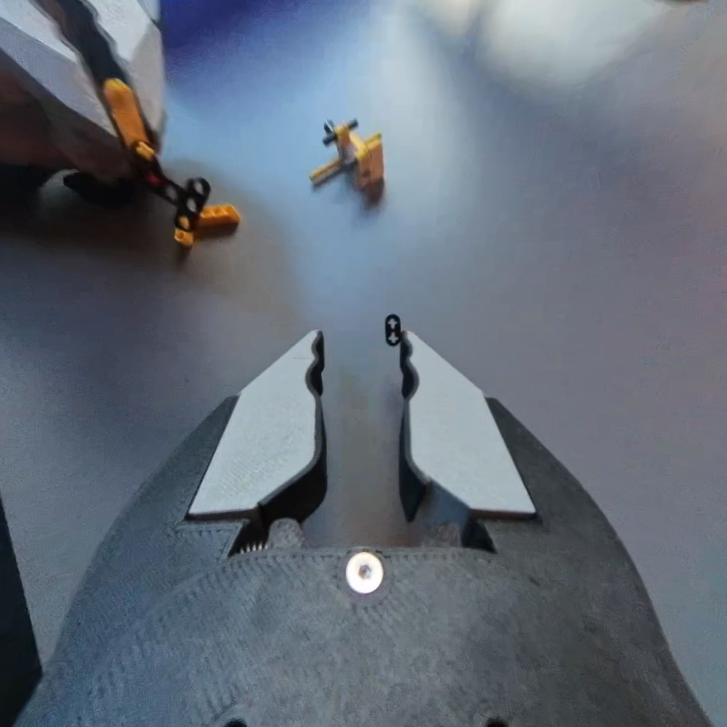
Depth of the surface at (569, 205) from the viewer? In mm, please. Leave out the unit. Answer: 177
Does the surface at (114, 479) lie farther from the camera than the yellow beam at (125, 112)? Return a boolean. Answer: True
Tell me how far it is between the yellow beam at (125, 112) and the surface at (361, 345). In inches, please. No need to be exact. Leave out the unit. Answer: 5
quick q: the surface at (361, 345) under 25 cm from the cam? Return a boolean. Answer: True
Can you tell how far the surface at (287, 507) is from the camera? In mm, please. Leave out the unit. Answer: 67
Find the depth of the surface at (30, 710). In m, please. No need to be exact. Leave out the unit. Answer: 0.04
